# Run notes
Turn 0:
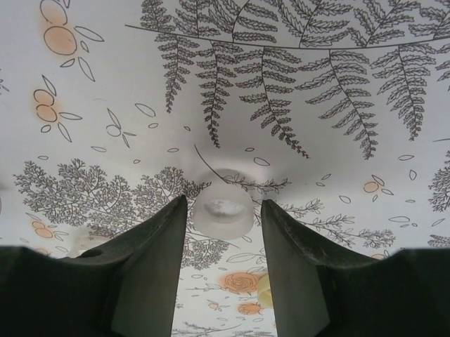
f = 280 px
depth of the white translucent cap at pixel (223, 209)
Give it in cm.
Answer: 15.6cm
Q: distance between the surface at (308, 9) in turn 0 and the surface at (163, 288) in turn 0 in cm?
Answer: 11.0cm
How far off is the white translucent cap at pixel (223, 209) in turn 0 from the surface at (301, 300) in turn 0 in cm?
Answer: 9.1cm
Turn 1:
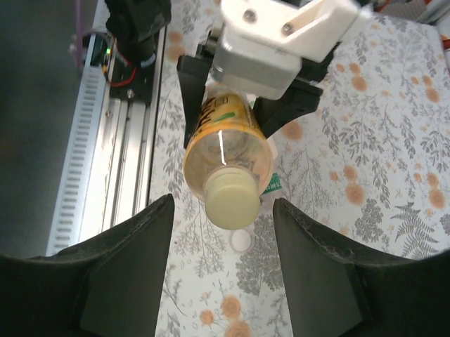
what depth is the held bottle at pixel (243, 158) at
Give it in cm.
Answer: 17.4cm
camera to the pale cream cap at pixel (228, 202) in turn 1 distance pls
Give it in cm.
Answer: 14.5cm
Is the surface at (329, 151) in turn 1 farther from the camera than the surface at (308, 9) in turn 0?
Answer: yep
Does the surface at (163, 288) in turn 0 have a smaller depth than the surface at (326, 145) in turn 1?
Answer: yep
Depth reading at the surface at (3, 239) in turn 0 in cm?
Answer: 19.1cm
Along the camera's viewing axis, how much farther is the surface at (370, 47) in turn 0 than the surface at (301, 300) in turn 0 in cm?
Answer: 3.4cm
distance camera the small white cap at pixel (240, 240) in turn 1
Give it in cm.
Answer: 45.2cm
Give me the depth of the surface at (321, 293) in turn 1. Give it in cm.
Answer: 7.5cm
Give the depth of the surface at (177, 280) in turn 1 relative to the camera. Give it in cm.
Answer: 41.3cm
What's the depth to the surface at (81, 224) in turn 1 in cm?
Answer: 40.7cm
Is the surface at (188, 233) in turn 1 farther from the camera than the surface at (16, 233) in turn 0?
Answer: yep
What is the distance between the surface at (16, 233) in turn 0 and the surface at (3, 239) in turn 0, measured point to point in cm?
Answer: 1.4cm
